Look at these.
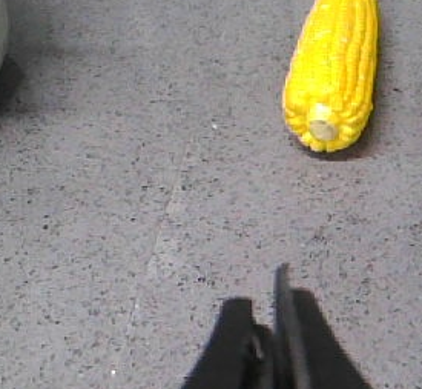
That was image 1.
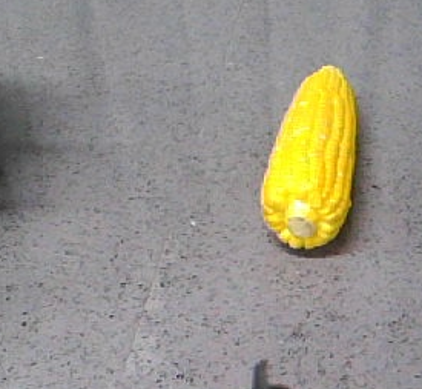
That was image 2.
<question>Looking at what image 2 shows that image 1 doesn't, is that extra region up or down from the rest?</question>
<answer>Up.</answer>
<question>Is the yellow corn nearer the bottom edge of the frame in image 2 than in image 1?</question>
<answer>Yes.</answer>
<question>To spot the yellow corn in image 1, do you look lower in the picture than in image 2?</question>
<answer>No.</answer>
